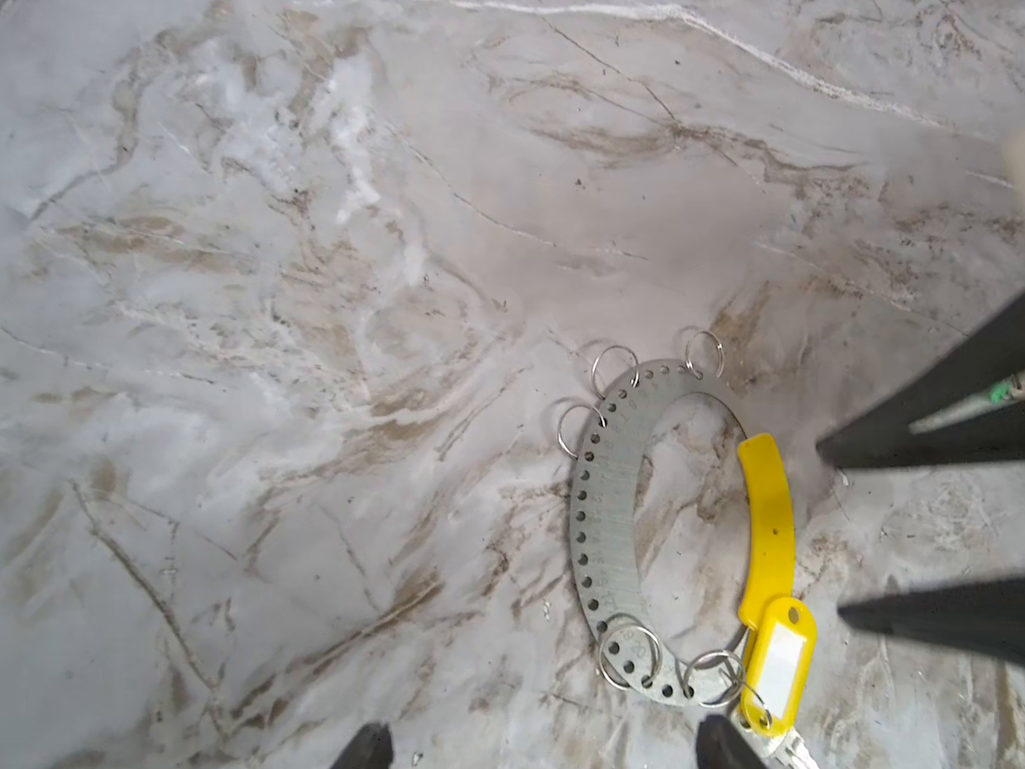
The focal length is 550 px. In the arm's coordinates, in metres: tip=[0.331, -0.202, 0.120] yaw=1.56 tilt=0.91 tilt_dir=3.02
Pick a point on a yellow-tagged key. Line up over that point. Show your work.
Yellow-tagged key: pixel (785, 631)
Going straight down, the gripper lands at: (492, 738)
Offset right in the image: about 0.112 m
Offset up in the image: about 0.032 m
Image right, in the arm's axes = (cos(yaw), sin(yaw)) = (cos(1.56), sin(1.56)) = (0.011, 1.000)
Image up, in the arm's axes = (-sin(yaw), cos(yaw)) = (-1.000, 0.011)
Move = offset right * image right + offset up * image up = 0.112 * (0.011, 1.000) + 0.032 * (-1.000, 0.011) = (-0.031, 0.112) m
Goal = tip + move = (0.331, -0.202) + (-0.031, 0.112) = (0.300, -0.090) m
Length of the move = sqrt((-0.031)^2 + 0.112^2) = 0.116 m
Lined up already (within 0.02 m)? 0.116 >= 0.02, so no
